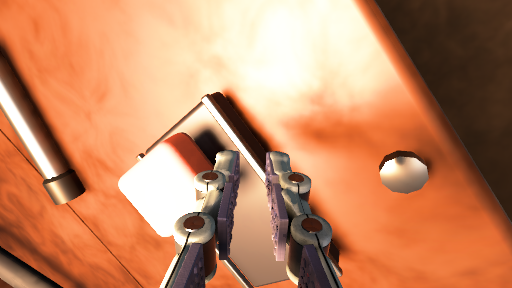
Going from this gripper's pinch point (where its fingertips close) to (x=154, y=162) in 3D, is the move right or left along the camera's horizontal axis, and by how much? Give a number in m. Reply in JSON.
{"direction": "left", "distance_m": 0.064}

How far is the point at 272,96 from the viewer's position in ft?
0.645

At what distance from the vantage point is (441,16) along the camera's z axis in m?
0.833

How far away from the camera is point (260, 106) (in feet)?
0.668

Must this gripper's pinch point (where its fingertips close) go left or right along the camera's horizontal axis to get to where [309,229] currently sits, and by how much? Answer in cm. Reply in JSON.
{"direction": "right", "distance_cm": 2.1}

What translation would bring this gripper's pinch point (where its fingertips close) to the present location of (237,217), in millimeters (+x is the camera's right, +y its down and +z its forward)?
(-15, 45, 91)

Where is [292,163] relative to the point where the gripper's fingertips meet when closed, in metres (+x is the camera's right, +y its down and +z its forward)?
(0.033, -0.005, 0.076)

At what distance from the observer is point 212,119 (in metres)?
0.196

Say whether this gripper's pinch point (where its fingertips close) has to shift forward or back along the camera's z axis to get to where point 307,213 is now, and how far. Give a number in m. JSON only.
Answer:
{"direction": "back", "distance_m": 0.030}

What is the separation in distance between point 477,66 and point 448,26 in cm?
16.8

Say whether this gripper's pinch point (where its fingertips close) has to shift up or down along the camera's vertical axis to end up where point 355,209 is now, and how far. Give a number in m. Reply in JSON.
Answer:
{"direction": "down", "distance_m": 0.033}

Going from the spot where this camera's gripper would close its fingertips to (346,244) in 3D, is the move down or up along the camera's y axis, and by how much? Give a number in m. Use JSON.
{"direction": "down", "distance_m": 0.069}

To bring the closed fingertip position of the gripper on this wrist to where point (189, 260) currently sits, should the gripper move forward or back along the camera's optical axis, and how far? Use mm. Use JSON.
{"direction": "back", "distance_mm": 60}

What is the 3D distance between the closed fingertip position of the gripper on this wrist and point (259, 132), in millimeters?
82

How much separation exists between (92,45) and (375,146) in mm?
265

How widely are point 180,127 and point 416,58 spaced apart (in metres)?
0.982

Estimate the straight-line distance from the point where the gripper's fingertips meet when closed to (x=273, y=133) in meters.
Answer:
0.079

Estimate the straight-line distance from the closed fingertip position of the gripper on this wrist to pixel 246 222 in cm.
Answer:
10.2

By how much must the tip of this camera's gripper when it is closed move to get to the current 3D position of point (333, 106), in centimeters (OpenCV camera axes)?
(5.8, -4.9, 4.5)

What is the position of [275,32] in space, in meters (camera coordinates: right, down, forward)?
(0.014, -0.078, 0.177)
